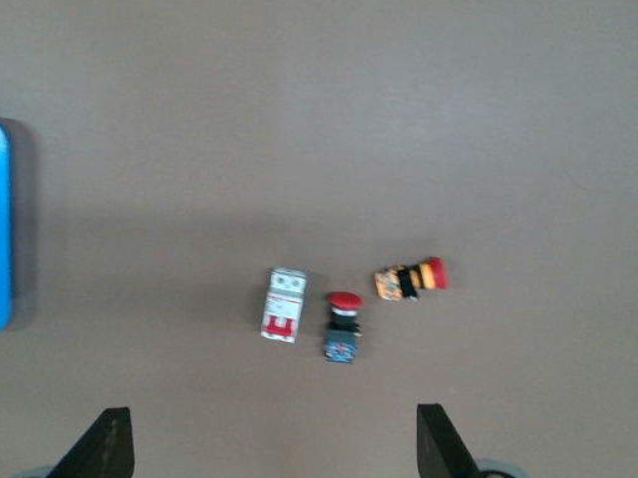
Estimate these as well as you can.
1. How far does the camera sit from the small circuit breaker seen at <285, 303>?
Approximately 518 millimetres.
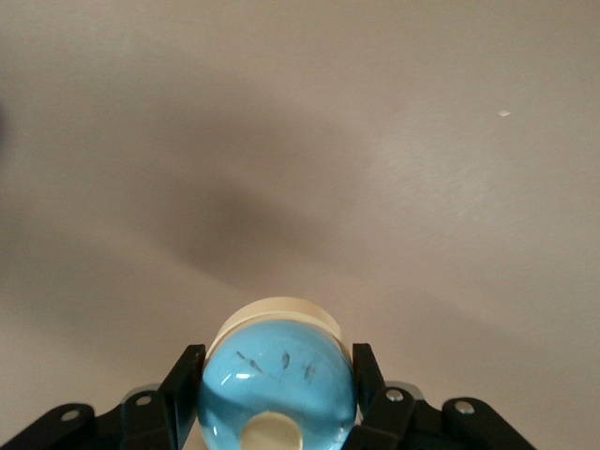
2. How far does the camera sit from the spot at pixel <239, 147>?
Approximately 287 millimetres.
